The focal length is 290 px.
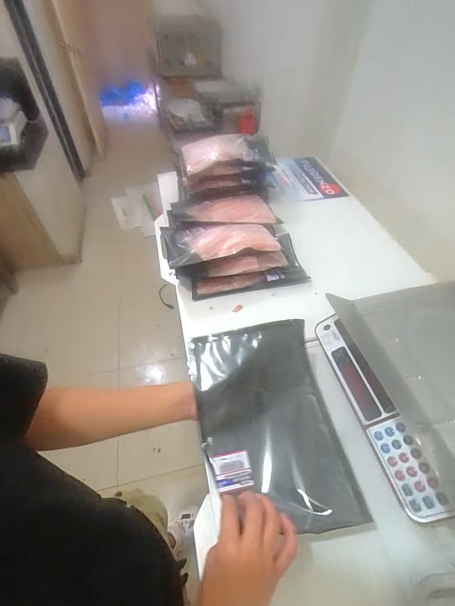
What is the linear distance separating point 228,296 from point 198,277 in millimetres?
88

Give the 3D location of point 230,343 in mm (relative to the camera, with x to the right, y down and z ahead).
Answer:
(5, 68, 481)

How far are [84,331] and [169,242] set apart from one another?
1814 mm

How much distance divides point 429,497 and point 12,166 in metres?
2.311

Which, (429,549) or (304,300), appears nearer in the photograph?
(429,549)

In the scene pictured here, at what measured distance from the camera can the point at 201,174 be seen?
876mm

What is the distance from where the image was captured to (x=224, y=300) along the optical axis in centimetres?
69.4

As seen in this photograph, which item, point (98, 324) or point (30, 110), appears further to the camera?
point (98, 324)

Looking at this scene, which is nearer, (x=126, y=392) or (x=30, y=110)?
(x=126, y=392)

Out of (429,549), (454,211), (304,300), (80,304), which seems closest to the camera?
(429,549)

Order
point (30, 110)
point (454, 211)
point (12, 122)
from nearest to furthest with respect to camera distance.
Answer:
point (454, 211) < point (12, 122) < point (30, 110)

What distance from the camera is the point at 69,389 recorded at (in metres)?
0.448

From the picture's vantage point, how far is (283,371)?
481mm

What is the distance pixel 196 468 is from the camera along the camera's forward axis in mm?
1372

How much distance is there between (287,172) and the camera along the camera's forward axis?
1081 mm

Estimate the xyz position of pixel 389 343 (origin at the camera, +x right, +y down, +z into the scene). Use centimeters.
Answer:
(28.6, 7.2, 51.1)

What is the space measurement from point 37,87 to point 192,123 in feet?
4.017

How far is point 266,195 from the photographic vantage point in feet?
3.047

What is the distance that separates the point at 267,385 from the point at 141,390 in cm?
20.6

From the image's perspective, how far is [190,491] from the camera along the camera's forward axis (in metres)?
1.299

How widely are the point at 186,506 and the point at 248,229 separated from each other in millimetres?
1200

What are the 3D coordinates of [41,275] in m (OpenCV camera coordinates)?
(-1.363, -0.199, 2.116)

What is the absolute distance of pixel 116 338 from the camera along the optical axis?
232.4 cm
